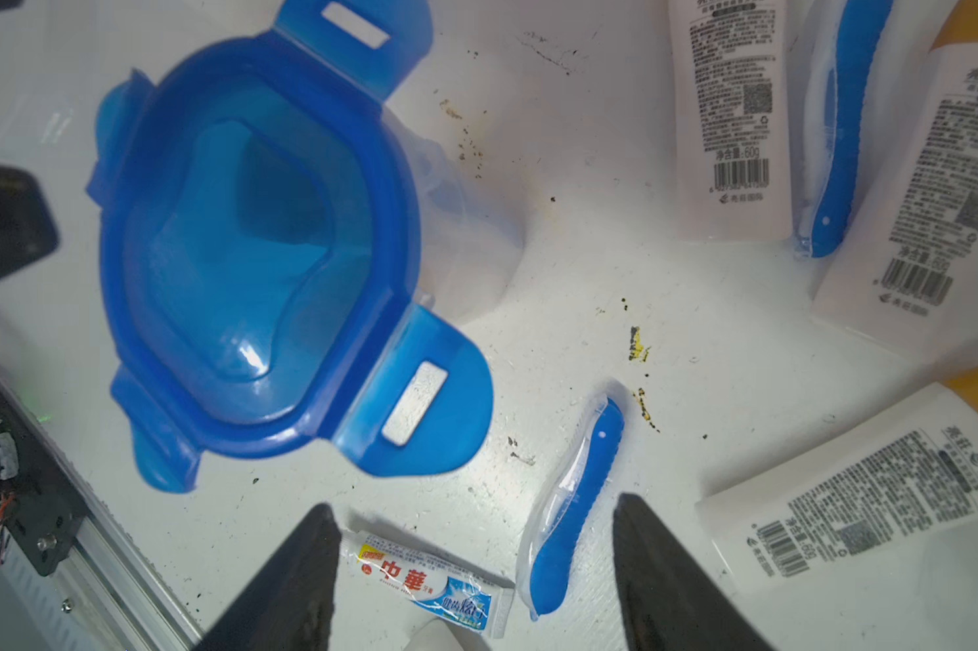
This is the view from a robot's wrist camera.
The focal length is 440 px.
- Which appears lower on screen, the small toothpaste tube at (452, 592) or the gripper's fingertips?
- The small toothpaste tube at (452, 592) is lower in the camera image.
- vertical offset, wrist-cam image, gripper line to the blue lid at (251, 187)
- In the tool frame, the up-or-down offset from the tool line to the blue lid is 6 cm up.
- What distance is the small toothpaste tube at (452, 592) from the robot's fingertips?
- The distance separating the small toothpaste tube at (452, 592) from the fingertips is 17 cm.
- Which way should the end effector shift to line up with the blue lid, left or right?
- In the photo, the blue lid is found to the left of the gripper.
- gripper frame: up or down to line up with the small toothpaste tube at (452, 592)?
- In the gripper's frame, pointing straight at the small toothpaste tube at (452, 592) requires the gripper to move down.
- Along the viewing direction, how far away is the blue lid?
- In this image, the depth of the blue lid is roughly 10 cm.
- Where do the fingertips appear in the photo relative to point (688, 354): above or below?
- The fingertips appear below point (688, 354) in the photo.
